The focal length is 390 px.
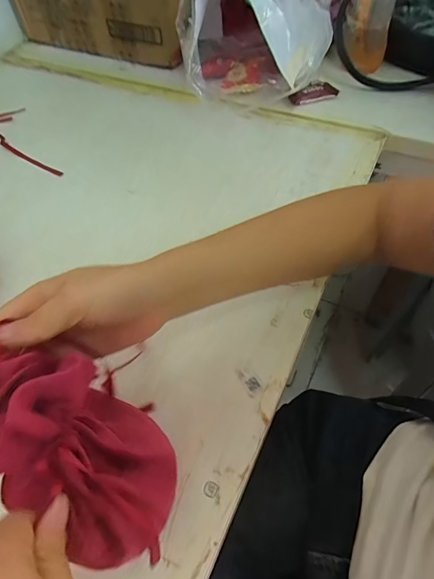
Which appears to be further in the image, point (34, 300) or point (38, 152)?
point (38, 152)

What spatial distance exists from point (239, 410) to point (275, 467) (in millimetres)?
135

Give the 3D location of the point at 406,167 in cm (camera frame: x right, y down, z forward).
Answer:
(25.8, -16.7, 53.5)

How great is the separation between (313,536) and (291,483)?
46 millimetres

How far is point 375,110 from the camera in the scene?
0.601 m

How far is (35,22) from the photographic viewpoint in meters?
0.682

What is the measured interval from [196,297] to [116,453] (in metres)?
0.108

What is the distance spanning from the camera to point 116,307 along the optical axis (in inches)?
9.32

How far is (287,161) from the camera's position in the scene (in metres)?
0.482

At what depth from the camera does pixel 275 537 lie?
381 mm

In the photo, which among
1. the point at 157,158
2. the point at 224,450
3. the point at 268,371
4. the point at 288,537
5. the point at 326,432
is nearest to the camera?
the point at 224,450

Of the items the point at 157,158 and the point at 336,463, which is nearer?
the point at 336,463

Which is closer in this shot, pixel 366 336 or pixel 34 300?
pixel 34 300

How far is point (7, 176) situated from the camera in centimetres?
50.5

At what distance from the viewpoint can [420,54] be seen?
550mm

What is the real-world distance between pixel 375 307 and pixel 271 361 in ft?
3.069

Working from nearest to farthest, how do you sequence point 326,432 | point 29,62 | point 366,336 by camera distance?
point 326,432
point 29,62
point 366,336

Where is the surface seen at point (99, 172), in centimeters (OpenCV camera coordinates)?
(-14.8, -14.8, 48.8)

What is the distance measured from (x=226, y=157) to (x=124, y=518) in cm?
40.8

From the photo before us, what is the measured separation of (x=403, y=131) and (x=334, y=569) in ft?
1.928

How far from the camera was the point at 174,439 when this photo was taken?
29.9cm

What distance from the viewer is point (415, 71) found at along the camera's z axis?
0.570 meters

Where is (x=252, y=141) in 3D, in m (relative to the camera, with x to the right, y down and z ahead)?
(0.047, -0.195, 0.513)
